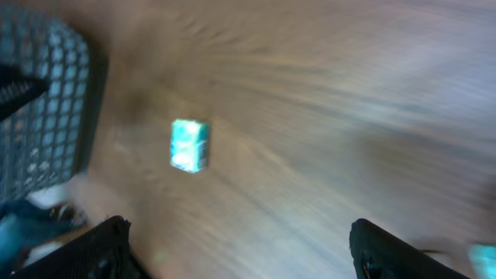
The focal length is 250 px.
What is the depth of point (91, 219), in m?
0.640
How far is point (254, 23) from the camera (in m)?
0.330
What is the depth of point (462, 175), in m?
0.224
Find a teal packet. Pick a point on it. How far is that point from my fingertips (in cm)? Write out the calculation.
Where the fingertips would meet: pixel (245, 230), depth ≈ 9.5 cm
Teal packet: pixel (190, 130), depth ≈ 37.2 cm
Forward = object depth − fingertip depth = 37.2 − 9.5 = 27.7 cm
Right of the fingertips ≈ -8.2 cm
Down from the fingertips ≈ -4.6 cm
Total distance = √(forward² + right² + down²) = √(27.7² + (-8.2)² + (-4.6)²) = 29.3 cm
